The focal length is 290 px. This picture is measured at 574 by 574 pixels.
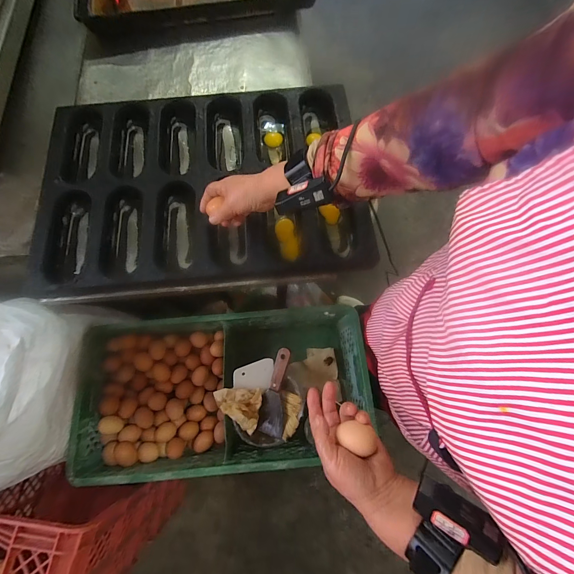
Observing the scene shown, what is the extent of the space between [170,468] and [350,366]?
0.462 metres

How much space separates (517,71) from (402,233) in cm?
117.6

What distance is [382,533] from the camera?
0.314 metres

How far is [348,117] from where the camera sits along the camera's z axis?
0.573m

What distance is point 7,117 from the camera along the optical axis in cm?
64.9

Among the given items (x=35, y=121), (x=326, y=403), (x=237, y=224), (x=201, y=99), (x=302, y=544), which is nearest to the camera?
(x=326, y=403)

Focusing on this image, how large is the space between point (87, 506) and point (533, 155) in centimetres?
119.8

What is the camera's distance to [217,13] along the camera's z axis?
692 mm

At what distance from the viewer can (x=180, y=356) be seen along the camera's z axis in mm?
769

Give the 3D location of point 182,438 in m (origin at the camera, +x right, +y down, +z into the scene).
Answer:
(-0.258, 0.370, 0.722)

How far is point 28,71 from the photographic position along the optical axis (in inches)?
27.82

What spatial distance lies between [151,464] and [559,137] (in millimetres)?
847

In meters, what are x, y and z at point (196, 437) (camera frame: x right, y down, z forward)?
(-0.225, 0.370, 0.729)

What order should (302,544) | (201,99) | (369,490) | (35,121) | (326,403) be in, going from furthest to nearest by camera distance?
(302,544), (35,121), (201,99), (326,403), (369,490)

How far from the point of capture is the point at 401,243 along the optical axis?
1.330m

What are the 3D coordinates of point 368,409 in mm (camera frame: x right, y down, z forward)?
(171, 257, 632)

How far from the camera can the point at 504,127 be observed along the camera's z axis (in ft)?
0.731

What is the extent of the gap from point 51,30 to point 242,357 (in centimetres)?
108.9

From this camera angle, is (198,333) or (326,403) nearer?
(326,403)

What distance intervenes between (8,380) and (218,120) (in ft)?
2.006

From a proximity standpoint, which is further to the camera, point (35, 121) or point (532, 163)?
point (35, 121)

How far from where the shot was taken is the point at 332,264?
1.642 feet

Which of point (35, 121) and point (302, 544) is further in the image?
point (302, 544)
